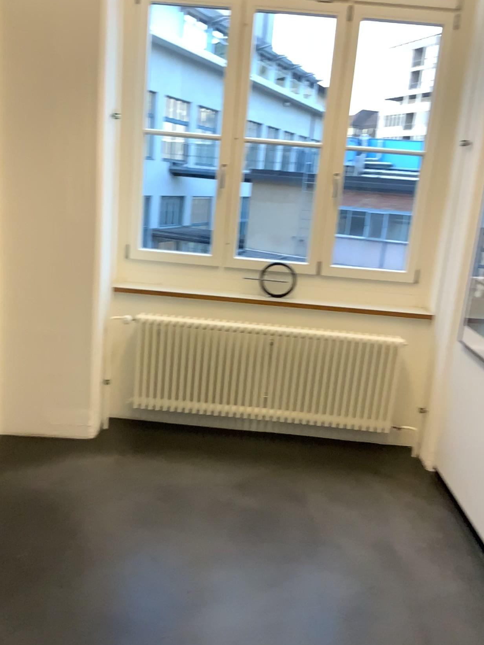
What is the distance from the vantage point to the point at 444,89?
379cm

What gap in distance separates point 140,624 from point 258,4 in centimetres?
332

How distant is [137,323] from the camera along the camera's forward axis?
3841 mm

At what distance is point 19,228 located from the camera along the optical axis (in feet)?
11.3

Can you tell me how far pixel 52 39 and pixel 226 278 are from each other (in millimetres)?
1705

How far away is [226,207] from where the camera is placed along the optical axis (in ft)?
13.0

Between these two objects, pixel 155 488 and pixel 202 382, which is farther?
pixel 202 382

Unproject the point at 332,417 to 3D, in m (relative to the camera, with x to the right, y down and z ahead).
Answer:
(0.56, 0.59, 3.92)

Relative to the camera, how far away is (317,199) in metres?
3.90

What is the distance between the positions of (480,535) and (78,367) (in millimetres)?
2290

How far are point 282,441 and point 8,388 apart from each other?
1.70m

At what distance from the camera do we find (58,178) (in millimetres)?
3402

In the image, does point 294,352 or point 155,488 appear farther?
point 294,352

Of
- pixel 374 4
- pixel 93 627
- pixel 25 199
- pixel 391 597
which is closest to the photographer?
pixel 93 627

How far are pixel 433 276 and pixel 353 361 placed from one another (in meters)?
0.71

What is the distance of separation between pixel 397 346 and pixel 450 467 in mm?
783

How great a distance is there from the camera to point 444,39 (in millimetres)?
3748

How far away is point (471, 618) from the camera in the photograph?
2.47m

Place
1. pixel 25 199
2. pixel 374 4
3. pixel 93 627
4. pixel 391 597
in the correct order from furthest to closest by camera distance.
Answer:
pixel 374 4 > pixel 25 199 > pixel 391 597 > pixel 93 627

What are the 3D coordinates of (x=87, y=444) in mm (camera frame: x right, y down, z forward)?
(-909, 718, 3684)

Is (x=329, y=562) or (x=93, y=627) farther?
(x=329, y=562)

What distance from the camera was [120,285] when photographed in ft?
13.0

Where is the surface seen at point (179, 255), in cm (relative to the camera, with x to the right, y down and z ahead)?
(-41, -44, 413)
